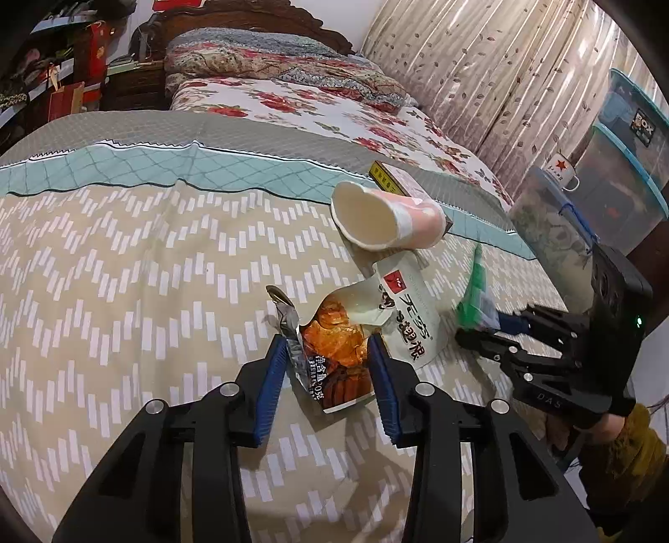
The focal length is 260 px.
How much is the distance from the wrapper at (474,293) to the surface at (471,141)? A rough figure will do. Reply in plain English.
distance from the wrapper at (474,293) to the surface at (471,141) is roughly 1551 millimetres

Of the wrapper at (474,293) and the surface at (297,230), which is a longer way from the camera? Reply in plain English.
Of the wrapper at (474,293) and the surface at (297,230), the more distant from the viewpoint is the surface at (297,230).

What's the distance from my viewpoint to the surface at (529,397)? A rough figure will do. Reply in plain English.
The surface at (529,397) has a depth from the camera of 113 millimetres.

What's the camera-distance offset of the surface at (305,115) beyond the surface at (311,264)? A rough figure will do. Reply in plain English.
From the viewpoint, the surface at (305,115) is farther than the surface at (311,264) by approximately 495 millimetres.

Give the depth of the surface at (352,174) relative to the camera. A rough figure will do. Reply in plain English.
The camera is separated from the surface at (352,174) by 308 millimetres.

